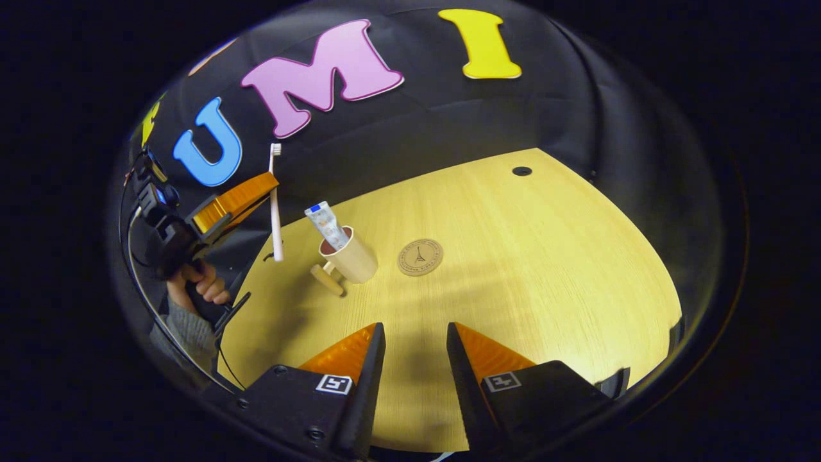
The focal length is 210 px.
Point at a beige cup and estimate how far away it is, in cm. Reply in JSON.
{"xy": [353, 257], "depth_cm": 35.7}
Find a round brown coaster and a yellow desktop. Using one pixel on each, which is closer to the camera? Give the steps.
Round brown coaster: pixel (421, 257), depth ≈ 38.7 cm
Yellow desktop: pixel (513, 257), depth ≈ 30.8 cm
Comparison: 30.8 < 38.7
Closer: yellow desktop
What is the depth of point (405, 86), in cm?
36.8
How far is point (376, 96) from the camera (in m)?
0.382
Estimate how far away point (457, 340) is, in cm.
11.4
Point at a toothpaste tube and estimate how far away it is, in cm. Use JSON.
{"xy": [326, 223], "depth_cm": 33.7}
